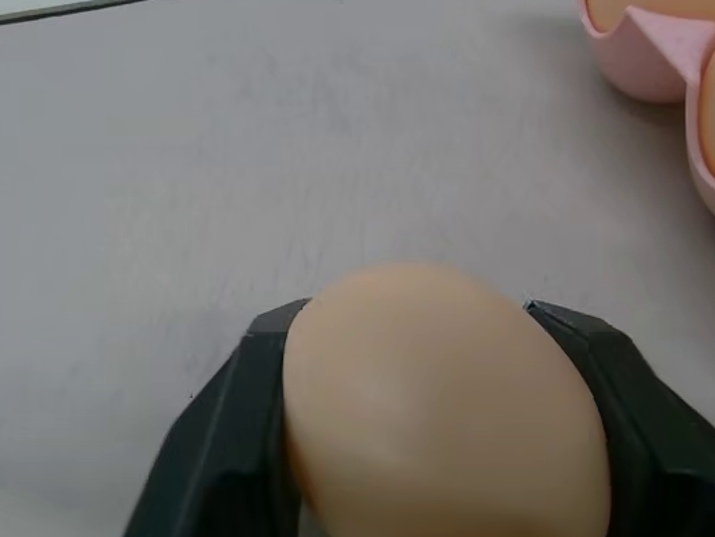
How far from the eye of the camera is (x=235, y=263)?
4.31 inches

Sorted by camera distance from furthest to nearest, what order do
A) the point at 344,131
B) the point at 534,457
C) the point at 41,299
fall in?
the point at 344,131, the point at 41,299, the point at 534,457

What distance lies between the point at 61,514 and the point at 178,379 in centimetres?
2.7

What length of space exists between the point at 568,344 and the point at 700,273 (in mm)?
41

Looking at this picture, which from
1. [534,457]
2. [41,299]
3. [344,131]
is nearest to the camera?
[534,457]

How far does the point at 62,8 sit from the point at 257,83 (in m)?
0.065

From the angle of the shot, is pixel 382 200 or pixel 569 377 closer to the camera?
pixel 569 377

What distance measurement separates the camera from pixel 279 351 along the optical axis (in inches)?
3.07

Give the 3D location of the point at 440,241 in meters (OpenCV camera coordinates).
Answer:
(0.017, -0.005, 0.111)

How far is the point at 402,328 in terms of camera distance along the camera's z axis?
0.068 m

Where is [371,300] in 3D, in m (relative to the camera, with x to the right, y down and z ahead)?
(0.002, 0.004, 0.073)

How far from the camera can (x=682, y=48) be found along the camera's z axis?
0.097m

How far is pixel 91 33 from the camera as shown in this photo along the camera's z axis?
0.488 feet

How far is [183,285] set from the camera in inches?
4.21

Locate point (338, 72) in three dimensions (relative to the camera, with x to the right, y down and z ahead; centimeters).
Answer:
(-0.5, -5.0, 14.0)

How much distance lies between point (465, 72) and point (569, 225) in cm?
5.2

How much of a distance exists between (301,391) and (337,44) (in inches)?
4.25

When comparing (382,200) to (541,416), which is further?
(382,200)

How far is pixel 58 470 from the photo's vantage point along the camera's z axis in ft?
0.284

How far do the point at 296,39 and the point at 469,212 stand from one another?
0.071 metres

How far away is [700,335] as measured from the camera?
9.5cm

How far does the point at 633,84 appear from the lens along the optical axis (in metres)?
0.124

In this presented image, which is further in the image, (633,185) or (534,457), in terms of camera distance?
(633,185)
